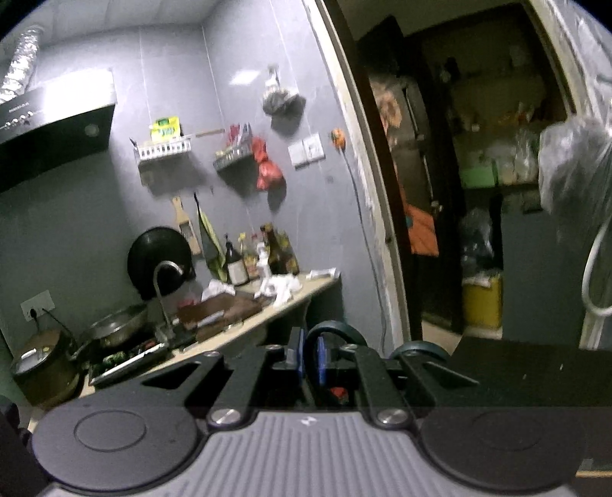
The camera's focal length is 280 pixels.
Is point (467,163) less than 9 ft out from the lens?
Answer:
yes
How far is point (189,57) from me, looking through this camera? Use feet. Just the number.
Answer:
3.9
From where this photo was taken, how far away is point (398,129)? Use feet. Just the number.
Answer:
5.1
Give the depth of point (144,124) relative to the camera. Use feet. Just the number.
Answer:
3.6
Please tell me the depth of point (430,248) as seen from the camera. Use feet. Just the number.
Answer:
5.6
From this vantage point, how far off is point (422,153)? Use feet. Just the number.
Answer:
4.9
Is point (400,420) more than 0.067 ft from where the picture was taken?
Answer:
yes
